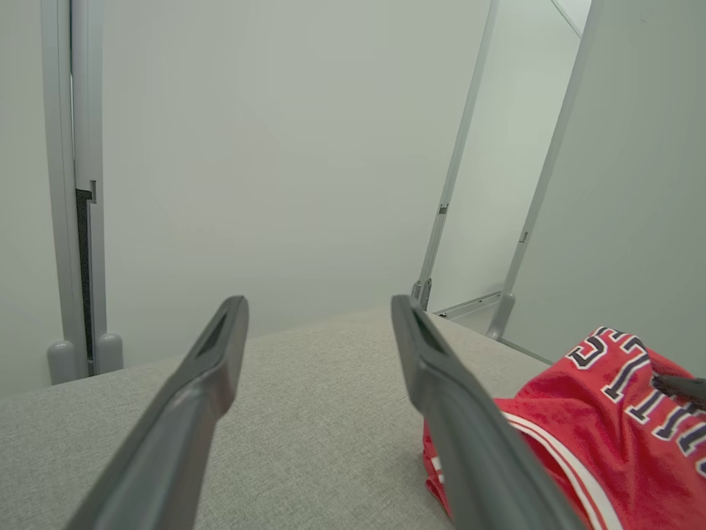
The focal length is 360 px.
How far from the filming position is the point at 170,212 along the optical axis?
1.954 feet

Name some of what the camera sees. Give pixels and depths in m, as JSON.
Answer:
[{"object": "wall", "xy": [298, 146], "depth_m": 0.737}]

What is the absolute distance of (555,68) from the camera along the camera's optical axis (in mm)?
1414

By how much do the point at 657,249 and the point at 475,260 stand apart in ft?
2.107

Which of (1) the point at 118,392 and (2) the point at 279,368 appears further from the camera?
(2) the point at 279,368

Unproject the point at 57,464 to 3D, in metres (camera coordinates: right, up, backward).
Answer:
(-0.192, -0.129, -0.208)

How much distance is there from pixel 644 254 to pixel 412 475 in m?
0.987

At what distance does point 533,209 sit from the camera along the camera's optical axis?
1107 millimetres

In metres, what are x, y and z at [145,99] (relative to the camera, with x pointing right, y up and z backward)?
(-0.310, 0.247, -0.520)

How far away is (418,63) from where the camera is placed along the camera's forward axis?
90.9cm

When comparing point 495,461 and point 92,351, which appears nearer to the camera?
point 495,461

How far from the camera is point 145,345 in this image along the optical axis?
24.89 inches

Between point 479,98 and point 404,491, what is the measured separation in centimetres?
116.2

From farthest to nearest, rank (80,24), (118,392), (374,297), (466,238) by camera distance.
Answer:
(466,238)
(374,297)
(80,24)
(118,392)

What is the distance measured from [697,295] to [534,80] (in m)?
0.878

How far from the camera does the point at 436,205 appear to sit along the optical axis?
3.825 feet

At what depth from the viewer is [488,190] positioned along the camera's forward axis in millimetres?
1375

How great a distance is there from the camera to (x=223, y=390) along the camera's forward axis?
0.248ft
